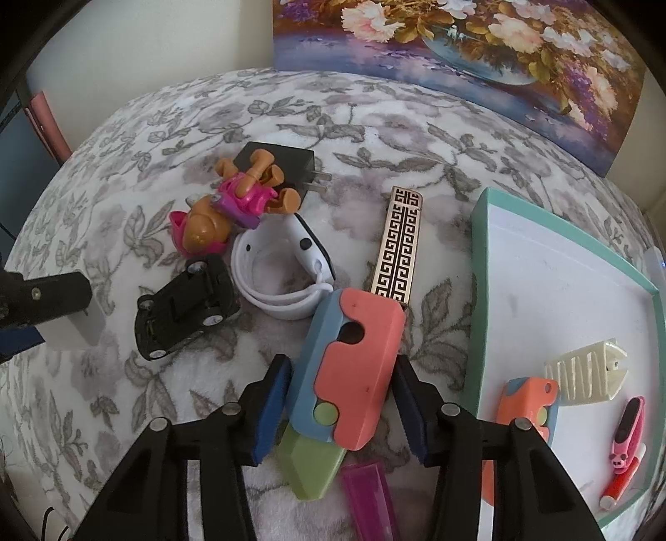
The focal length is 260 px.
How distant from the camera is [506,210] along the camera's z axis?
142mm

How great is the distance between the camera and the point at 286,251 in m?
0.148

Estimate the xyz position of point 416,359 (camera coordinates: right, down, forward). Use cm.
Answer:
(4.1, 3.4, 12.5)

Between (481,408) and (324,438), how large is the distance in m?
0.084

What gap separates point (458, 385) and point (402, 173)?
15.3 centimetres

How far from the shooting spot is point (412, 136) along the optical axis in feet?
0.653

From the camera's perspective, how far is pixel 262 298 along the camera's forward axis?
0.384 ft

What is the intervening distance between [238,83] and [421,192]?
0.350m

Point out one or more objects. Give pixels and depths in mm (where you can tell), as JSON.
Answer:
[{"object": "tray", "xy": [479, 266], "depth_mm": 126}, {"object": "pink clip", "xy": [627, 433]}, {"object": "toy knife", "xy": [348, 366], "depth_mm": 102}]

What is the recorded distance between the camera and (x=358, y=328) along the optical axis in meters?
0.111

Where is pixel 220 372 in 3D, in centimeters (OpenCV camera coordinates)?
(-6.2, 4.2, 12.1)

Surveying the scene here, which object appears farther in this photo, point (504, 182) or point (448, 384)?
point (504, 182)

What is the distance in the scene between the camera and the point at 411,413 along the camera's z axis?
0.266 ft

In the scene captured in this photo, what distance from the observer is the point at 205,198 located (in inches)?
4.83

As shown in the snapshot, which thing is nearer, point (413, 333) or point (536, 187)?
point (413, 333)

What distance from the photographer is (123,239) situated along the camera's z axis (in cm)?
15.8

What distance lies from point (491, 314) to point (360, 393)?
9.2 centimetres

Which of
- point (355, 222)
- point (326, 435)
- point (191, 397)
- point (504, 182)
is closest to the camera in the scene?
point (326, 435)
